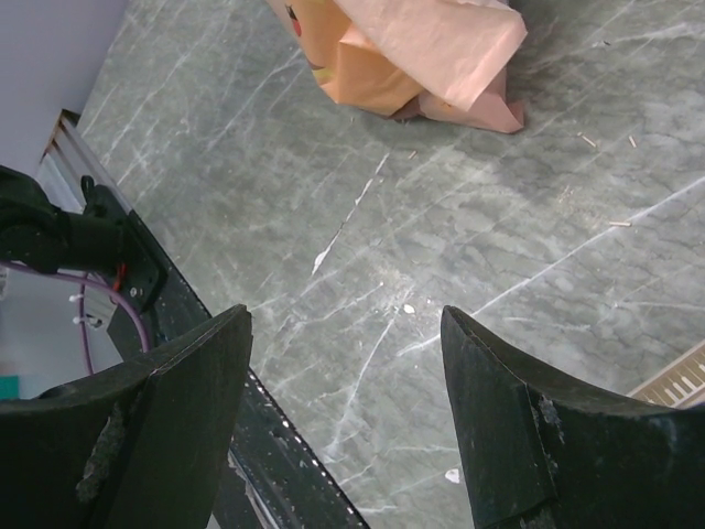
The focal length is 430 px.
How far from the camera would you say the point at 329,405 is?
0.320 meters

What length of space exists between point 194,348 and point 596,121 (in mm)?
245

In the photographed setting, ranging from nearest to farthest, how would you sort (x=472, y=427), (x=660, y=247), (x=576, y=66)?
(x=472, y=427) < (x=660, y=247) < (x=576, y=66)

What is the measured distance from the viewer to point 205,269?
0.420 meters

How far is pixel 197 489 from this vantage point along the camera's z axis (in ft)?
0.333

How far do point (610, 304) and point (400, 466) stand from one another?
16.4 centimetres

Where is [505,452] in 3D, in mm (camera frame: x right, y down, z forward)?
(28, 36, 82)

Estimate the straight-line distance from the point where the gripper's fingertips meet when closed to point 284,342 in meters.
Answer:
0.216

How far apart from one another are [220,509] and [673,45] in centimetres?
45.0

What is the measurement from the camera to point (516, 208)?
0.263 metres

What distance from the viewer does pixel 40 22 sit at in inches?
22.30

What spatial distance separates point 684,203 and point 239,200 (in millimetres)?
336

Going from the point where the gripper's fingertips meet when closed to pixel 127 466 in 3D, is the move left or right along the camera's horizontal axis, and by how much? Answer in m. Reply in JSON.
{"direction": "left", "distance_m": 0.034}

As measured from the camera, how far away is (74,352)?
539 mm

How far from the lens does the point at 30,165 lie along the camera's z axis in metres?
0.659

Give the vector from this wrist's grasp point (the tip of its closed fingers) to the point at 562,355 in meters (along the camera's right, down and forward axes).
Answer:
(0.117, 0.033, 0.090)

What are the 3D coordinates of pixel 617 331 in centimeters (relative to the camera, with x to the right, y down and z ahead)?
(13.5, 3.6, 22.6)

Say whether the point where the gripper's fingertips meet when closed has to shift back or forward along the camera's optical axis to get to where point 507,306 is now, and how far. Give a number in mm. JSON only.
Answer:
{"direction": "forward", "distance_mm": 109}

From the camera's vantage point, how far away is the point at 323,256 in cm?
34.0

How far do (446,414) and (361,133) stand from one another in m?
0.212

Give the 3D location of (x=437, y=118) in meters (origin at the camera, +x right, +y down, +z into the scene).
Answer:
(0.052, -0.098, 0.294)

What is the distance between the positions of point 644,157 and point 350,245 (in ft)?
0.630

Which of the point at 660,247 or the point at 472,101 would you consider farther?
the point at 660,247

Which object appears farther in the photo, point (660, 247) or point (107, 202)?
point (107, 202)

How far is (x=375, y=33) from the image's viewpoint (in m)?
0.197

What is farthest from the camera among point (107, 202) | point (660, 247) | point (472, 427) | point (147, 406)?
point (107, 202)
